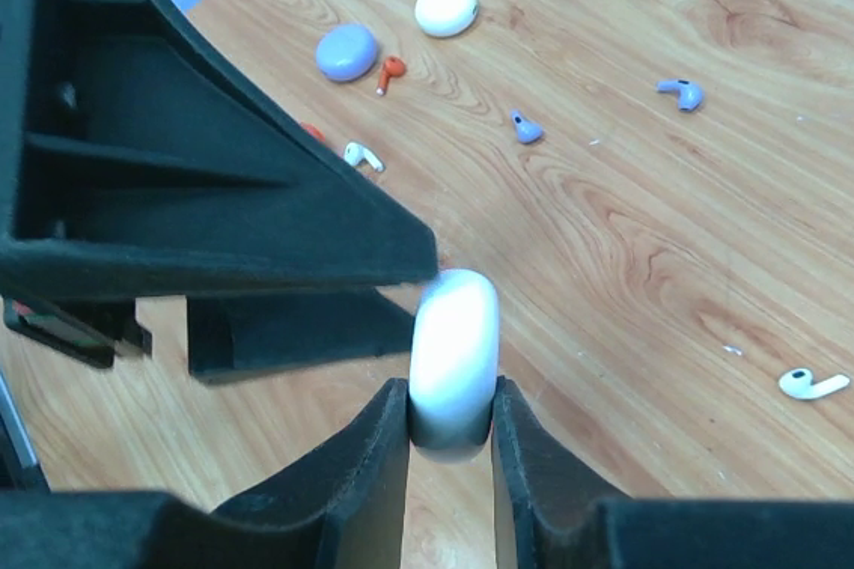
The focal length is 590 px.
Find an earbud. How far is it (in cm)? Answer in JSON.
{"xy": [799, 386], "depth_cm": 28.8}
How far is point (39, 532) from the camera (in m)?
0.032
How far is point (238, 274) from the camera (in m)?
0.116
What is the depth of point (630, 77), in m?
0.405
